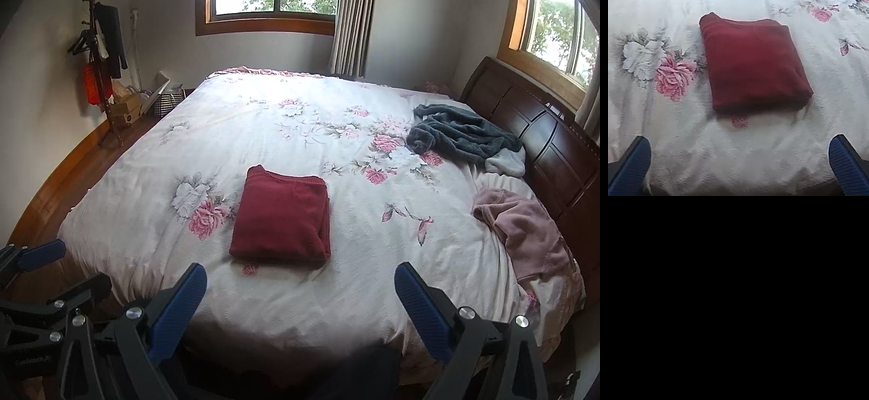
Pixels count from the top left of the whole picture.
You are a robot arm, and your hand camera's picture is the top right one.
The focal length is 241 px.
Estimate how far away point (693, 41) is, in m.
0.660
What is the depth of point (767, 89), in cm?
54.3
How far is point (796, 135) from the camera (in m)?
0.514
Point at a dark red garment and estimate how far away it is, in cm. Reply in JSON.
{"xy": [755, 65], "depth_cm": 57.3}
